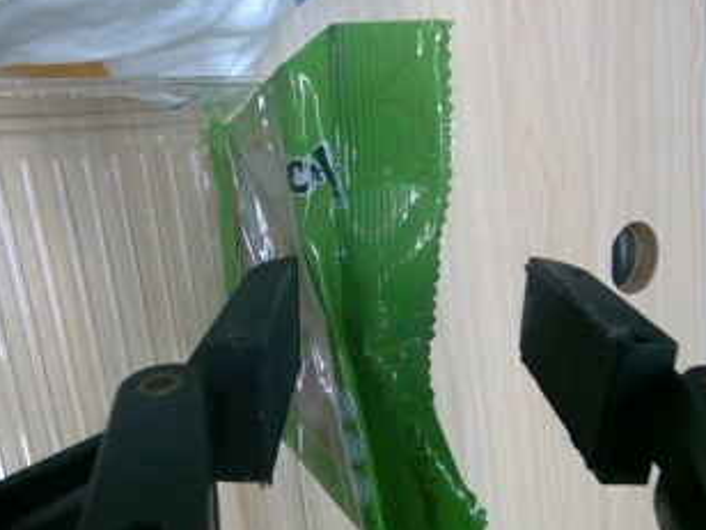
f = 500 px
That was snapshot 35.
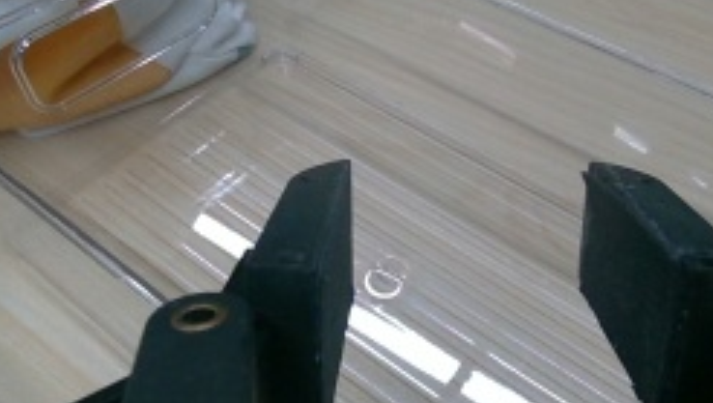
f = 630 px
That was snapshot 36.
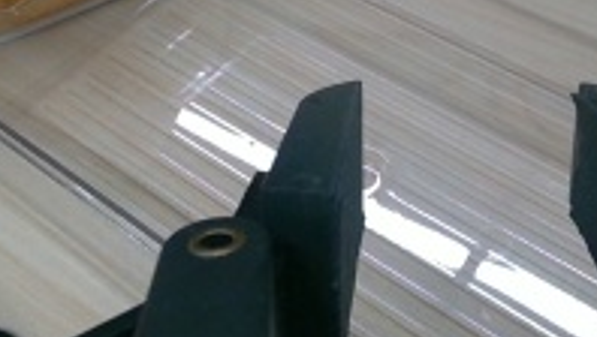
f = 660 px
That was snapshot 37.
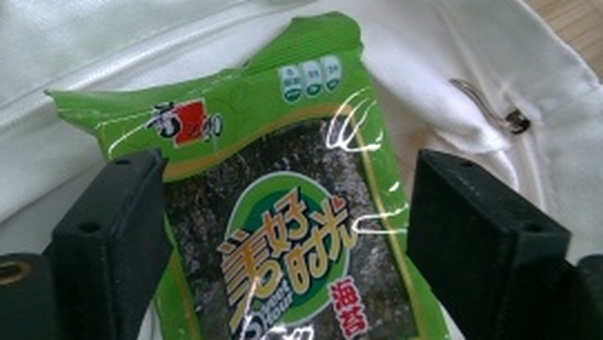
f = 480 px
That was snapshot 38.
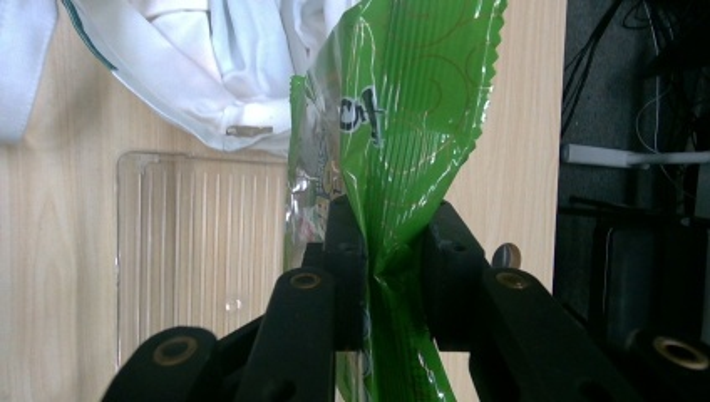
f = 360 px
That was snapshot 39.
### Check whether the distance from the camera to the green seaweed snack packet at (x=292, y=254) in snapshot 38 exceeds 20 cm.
No

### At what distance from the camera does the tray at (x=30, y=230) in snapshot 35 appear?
19.5 cm

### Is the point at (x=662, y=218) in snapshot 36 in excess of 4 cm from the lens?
Yes

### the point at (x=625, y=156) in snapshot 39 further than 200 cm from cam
No

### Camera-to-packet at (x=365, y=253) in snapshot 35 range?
9.5 cm

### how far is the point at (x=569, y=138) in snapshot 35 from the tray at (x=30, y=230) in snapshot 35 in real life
28.2 cm

